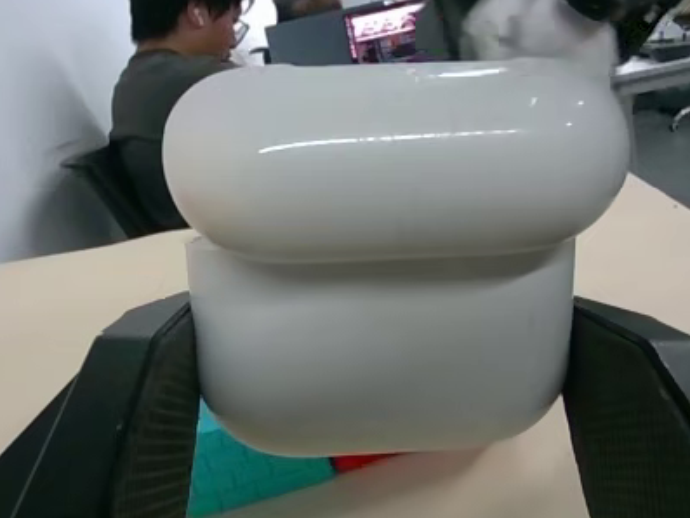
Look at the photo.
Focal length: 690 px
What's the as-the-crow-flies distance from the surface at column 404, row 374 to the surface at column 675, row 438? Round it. 3cm
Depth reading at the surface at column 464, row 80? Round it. 8cm
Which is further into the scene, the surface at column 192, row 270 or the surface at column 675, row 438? The surface at column 192, row 270
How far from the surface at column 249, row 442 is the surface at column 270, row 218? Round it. 3cm
